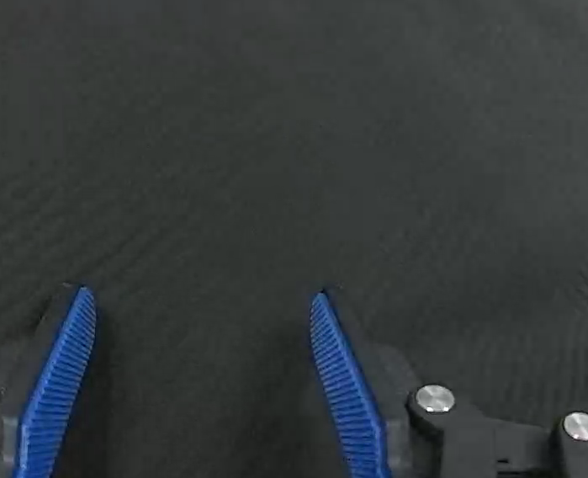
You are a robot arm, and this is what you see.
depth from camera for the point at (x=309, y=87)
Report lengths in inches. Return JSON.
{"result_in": 7.4}

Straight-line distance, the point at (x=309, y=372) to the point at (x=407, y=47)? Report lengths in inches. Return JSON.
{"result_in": 5.6}

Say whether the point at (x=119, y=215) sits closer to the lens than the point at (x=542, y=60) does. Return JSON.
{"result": true}

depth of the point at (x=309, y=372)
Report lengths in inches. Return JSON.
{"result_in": 5.5}

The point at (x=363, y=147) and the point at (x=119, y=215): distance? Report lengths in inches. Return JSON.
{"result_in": 3.4}

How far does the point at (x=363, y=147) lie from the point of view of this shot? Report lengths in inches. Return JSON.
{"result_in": 7.1}

